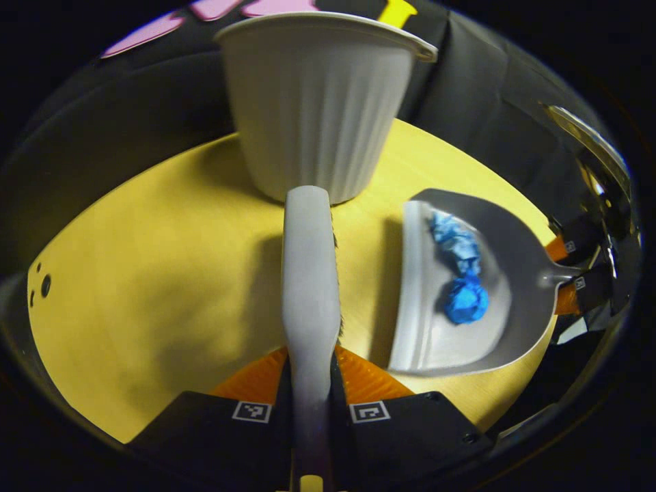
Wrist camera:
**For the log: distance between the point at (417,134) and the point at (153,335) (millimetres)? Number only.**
639

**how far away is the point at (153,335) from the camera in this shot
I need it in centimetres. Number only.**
16

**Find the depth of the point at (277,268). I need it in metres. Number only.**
0.22

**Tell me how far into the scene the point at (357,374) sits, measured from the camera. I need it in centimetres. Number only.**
10

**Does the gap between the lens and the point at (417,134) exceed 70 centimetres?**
no

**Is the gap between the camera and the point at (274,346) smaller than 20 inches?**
yes

